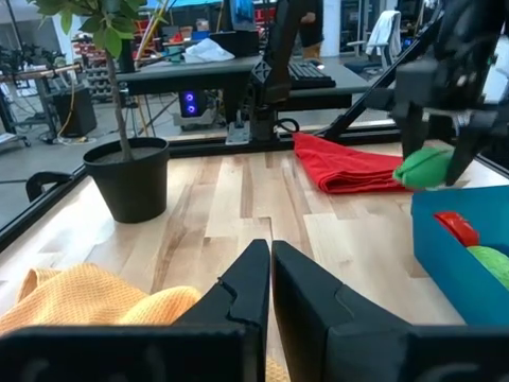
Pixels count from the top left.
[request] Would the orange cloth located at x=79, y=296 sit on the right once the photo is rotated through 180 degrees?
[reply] Yes.
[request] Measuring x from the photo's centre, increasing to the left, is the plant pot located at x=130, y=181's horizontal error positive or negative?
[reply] Positive.
